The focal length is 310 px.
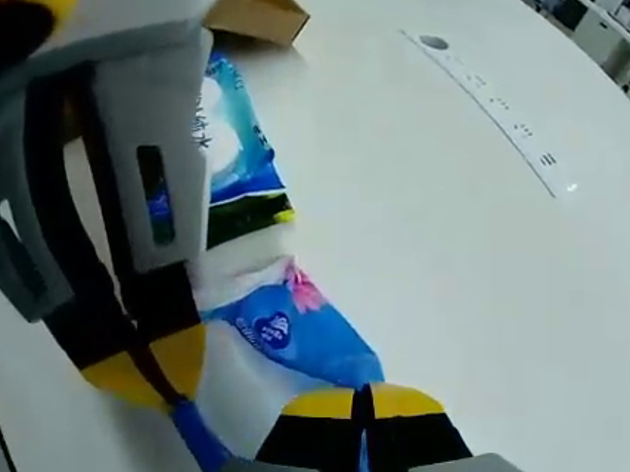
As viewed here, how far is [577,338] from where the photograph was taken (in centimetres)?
17.3

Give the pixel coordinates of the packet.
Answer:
(284,329)

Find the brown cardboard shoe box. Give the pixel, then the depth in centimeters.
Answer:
(258,9), 22.4 centimeters

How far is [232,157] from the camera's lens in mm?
182

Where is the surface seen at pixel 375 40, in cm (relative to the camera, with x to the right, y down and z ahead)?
(6.4, -23.7, 31.7)

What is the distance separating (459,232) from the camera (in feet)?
0.685

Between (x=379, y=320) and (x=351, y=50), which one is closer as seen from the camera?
(x=379, y=320)

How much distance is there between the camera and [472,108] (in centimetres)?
27.3

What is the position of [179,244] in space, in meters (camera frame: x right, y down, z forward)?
(-0.040, 0.002, 0.086)

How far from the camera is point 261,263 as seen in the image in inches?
7.60

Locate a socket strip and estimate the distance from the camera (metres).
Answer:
(493,112), 0.274 metres

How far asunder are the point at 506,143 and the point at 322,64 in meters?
0.203

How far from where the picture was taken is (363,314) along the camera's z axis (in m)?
0.182

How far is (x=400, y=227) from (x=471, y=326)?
8.3cm

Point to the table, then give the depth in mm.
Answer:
(509, 282), 193 mm

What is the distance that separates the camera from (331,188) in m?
0.219

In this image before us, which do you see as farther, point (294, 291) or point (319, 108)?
point (319, 108)

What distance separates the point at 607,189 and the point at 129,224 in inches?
17.13

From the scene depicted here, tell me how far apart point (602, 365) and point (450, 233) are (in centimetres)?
18.8

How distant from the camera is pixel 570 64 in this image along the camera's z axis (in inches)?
15.45

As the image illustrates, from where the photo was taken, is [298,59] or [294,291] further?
[298,59]
